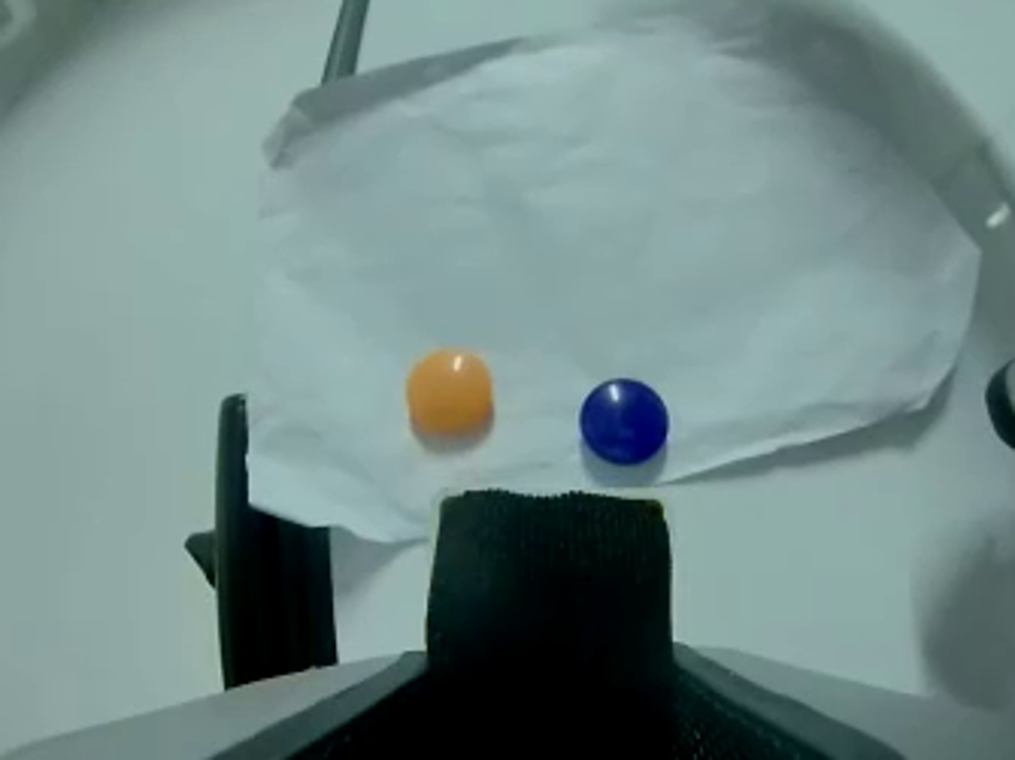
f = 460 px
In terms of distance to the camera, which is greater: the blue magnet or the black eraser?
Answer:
The blue magnet
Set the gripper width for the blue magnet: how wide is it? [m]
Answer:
About 0.028 meters
